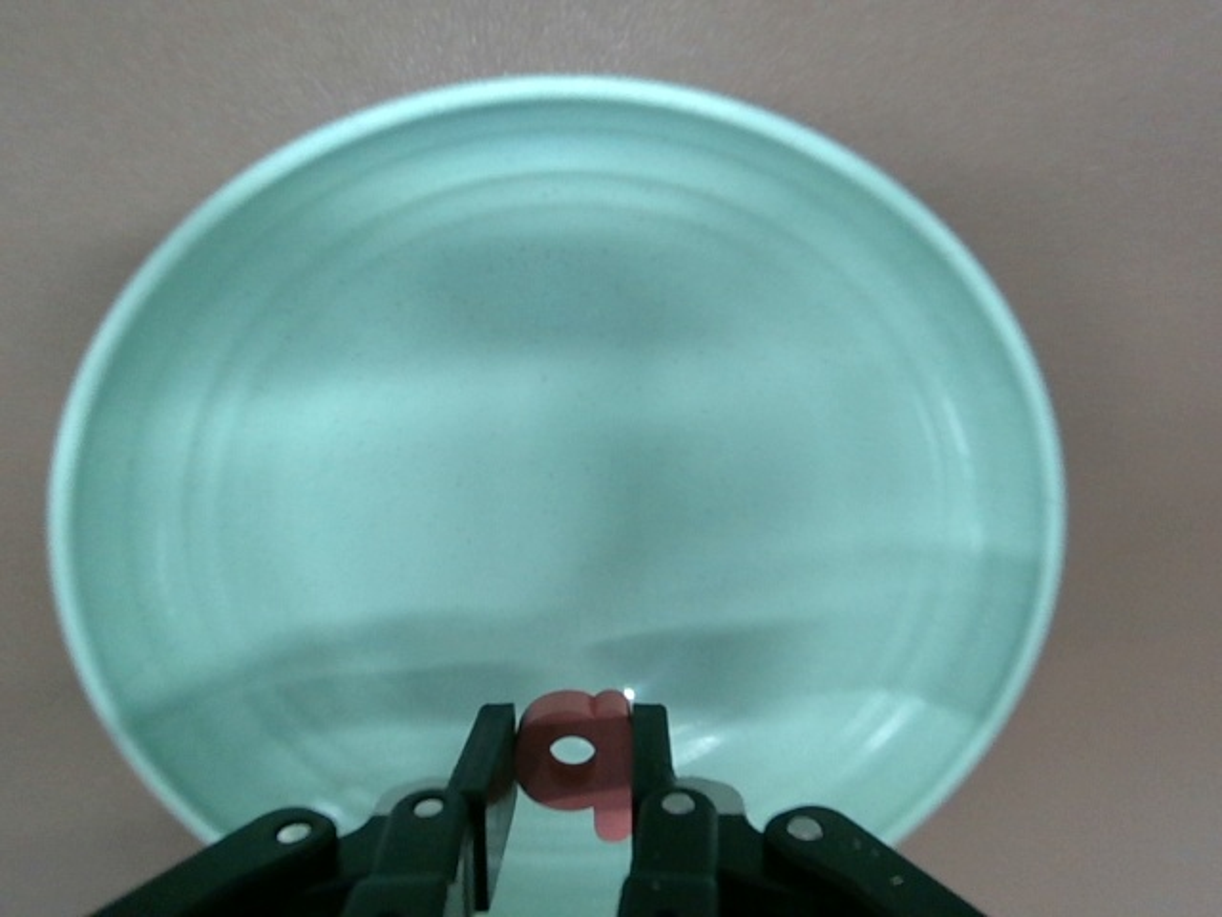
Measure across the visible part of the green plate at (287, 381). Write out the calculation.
Actual size ≈ 18.3 cm
Edge pixels: (54, 455), (1061, 464)
Apparent size = √((1061 − 54)² + (464 − 455)²) = 1007 px
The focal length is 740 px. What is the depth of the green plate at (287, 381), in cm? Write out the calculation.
Depth = focal length × actual size / apparent size = 740 × 18.3 / 1007 = 13.4 cm
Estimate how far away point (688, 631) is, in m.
0.172
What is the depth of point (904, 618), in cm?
16.9
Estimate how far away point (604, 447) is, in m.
0.155
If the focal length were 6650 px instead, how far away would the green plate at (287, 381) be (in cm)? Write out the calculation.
Depth = focal length × actual size / apparent size = 6650 × 18.3 / 1007 = 120.8 cm
